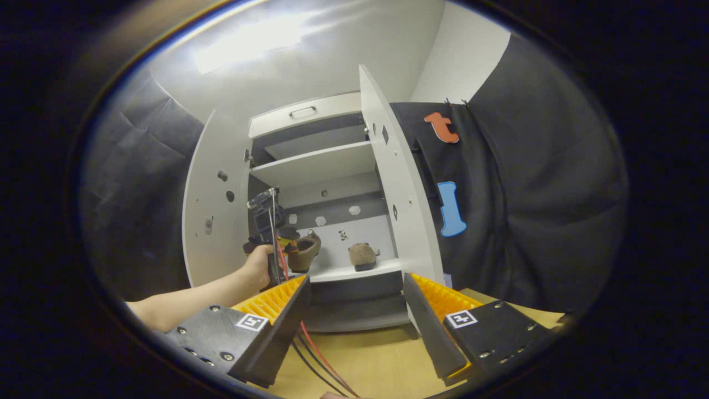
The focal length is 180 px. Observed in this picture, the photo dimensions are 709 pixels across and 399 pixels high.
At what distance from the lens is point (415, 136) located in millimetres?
903

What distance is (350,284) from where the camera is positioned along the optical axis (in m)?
0.663

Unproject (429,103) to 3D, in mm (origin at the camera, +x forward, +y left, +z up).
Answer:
(957, -510, 779)

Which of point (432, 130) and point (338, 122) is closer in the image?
point (338, 122)

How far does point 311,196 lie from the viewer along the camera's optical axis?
33.06 inches

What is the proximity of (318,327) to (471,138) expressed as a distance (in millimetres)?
1342

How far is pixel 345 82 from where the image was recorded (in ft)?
5.025

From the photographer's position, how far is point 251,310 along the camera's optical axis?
0.075 m

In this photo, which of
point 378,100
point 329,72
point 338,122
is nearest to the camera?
point 378,100

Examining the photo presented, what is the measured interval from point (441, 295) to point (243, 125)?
2.653 ft

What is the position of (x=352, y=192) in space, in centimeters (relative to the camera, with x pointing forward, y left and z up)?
(82.7, 1.3, 6.0)

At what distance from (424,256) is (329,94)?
81.5 cm

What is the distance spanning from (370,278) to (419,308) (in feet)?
2.063

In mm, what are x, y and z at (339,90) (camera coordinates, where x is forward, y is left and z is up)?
(1634, 177, 1469)

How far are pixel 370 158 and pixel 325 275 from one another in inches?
20.71

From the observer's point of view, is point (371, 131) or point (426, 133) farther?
point (426, 133)

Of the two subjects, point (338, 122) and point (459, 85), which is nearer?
point (338, 122)

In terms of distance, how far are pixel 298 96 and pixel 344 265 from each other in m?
1.975

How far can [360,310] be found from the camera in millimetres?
567

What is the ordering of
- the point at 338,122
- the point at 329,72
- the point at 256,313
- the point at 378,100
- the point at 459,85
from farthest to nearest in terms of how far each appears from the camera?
the point at 329,72 → the point at 459,85 → the point at 338,122 → the point at 378,100 → the point at 256,313

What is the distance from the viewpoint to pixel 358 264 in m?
0.479

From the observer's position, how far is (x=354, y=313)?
55.0 centimetres

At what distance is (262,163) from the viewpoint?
28.05 inches
